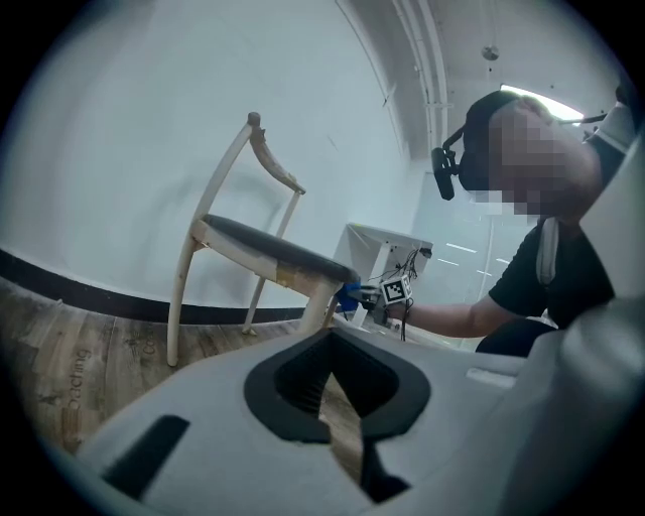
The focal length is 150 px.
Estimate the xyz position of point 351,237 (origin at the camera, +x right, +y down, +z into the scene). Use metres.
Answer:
(0.221, -0.167, 1.236)

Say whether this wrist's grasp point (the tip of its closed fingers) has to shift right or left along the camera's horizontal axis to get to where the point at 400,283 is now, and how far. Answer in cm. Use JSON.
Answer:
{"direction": "right", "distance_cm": 20.8}

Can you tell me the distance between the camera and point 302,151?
64.9 centimetres

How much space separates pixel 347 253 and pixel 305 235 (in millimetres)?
526

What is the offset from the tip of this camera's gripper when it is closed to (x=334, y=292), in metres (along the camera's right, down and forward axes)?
(0.005, -0.006, 0.089)

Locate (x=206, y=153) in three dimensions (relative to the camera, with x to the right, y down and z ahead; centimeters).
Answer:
(-38.6, -34.0, 36.4)

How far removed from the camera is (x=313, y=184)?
77.1 centimetres

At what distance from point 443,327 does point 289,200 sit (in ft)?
2.55

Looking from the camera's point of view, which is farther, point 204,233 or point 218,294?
point 218,294

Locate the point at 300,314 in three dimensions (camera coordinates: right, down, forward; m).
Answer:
(-0.159, 0.386, 0.978)

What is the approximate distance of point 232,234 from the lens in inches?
8.79

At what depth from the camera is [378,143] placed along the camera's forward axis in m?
1.19

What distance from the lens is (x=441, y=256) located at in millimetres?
1757

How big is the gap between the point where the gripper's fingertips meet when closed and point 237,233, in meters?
0.20

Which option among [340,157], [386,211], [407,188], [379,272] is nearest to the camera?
[340,157]

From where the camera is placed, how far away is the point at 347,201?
41.41 inches

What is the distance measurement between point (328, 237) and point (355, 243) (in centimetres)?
40.8

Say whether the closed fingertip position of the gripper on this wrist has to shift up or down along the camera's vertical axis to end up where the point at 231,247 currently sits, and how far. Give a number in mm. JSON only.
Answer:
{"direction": "up", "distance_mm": 70}

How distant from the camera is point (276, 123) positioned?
50.0cm

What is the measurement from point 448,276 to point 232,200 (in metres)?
2.34

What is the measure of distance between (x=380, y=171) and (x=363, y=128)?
1.626 ft

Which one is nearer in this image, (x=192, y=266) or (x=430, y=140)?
(x=192, y=266)

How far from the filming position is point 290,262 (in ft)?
0.64

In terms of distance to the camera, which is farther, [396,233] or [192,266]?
[396,233]

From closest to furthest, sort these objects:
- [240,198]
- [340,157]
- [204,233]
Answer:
[204,233], [240,198], [340,157]

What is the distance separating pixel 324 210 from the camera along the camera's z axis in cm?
89.4

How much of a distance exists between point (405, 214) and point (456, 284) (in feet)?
4.05
